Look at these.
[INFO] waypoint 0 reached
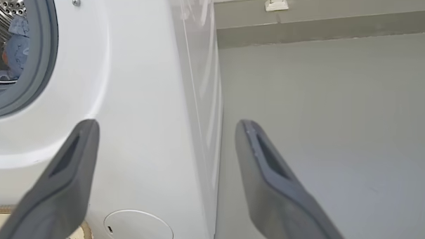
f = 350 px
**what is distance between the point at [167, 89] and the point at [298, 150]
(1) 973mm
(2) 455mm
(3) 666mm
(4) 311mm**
2

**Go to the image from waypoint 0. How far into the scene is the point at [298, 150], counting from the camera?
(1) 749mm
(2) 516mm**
1

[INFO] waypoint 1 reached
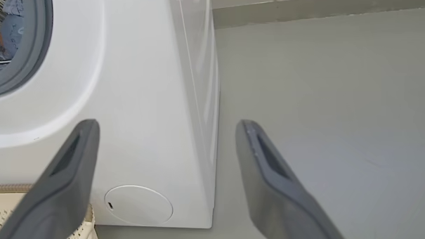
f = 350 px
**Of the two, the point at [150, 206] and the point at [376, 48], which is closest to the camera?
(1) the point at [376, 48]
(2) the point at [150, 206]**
2

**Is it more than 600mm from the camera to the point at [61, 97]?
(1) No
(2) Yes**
1

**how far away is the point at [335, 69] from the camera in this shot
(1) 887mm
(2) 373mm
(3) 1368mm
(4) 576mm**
1

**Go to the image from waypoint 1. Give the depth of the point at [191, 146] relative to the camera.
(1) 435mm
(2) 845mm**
1

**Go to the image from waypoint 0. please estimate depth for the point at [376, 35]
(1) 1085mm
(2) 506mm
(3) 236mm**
1

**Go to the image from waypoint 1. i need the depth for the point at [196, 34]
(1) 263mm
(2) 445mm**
2

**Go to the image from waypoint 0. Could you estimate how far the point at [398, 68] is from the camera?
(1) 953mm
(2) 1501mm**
1

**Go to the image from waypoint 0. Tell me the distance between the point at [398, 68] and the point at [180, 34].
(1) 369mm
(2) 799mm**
2

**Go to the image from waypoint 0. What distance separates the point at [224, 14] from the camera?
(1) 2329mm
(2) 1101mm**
2

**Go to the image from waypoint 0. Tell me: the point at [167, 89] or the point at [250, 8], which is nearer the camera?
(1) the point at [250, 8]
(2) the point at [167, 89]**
2

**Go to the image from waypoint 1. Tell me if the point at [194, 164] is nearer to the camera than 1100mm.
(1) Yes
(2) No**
1

